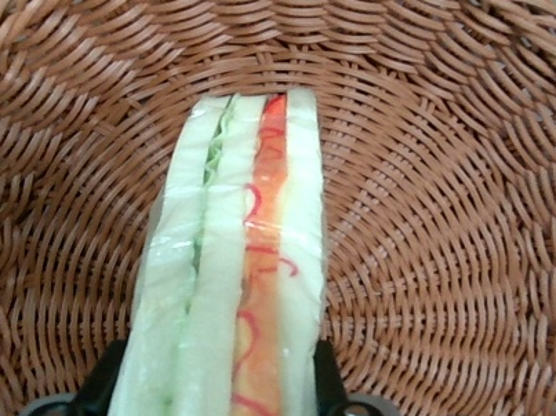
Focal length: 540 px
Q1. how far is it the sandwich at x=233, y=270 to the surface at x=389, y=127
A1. Approximately 112 millimeters.

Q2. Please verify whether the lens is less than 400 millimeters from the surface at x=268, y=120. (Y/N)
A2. Y.

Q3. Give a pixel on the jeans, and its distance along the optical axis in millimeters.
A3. Jeans not found.

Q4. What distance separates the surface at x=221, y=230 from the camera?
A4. Approximately 151 millimeters.

